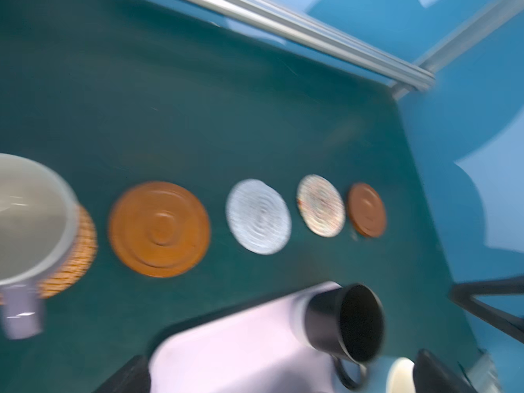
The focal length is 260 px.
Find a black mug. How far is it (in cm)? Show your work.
Position in the image: (359, 326)
Opposite edges: (324, 351), (380, 305)
Apparent span = sqrt((380 - 324)^2 + (351 - 305)^2) = 72 px
Actual span: about 9.5 cm
Distance from the camera = focal length * actual span / apparent span = 260 * 9.5 / 72 = 34.3 cm
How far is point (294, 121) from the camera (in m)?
0.50
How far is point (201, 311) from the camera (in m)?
0.32
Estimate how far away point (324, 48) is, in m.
0.51
